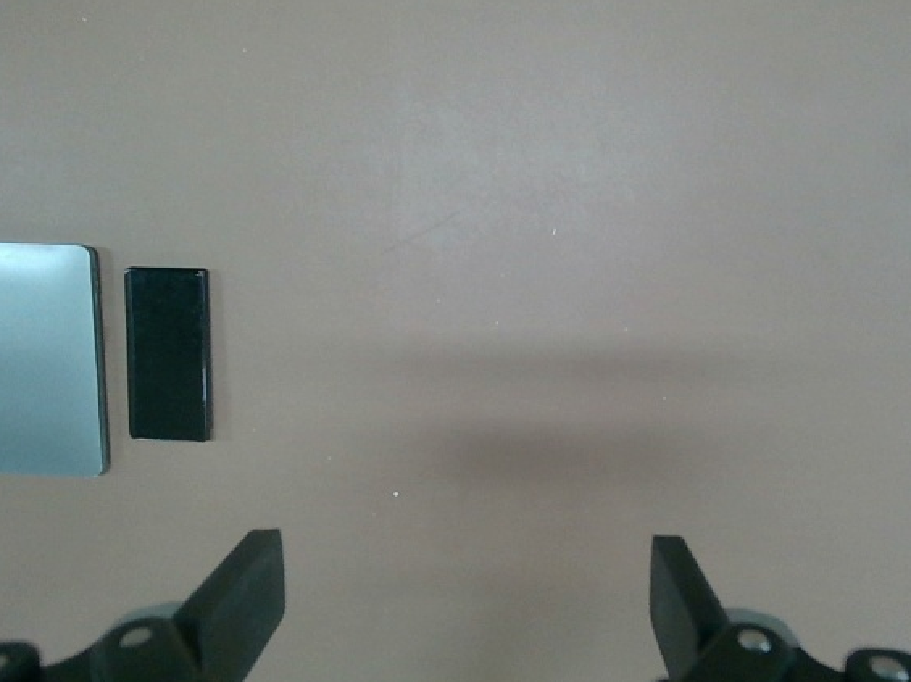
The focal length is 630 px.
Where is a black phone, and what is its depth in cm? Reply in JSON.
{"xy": [165, 299], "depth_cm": 55.0}
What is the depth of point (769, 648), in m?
0.101
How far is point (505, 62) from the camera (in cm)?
52.5
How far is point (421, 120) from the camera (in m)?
0.532
